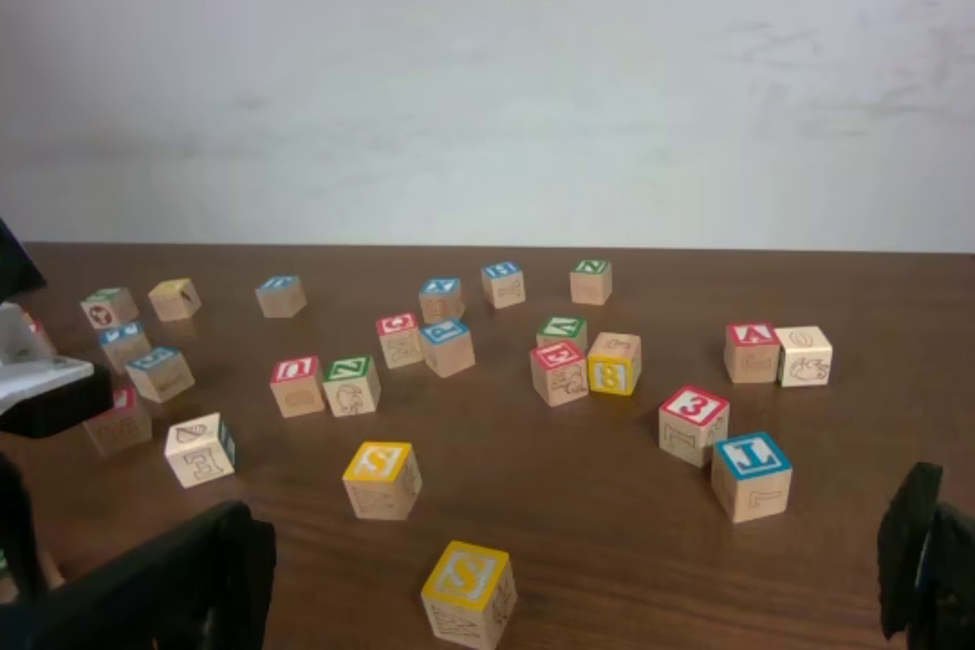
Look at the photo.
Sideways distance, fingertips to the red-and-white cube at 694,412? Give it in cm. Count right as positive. 8.3
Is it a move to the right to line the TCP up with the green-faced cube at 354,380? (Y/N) N
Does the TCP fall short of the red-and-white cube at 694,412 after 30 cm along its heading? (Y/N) N
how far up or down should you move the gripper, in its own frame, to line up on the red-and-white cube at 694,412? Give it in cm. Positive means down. 11.5
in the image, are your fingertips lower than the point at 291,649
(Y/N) N
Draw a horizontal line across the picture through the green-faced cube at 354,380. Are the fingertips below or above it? below
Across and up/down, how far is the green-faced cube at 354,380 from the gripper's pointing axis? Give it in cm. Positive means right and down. [-13.5, 13.3]
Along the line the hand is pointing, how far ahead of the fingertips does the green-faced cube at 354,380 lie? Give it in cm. 28.0
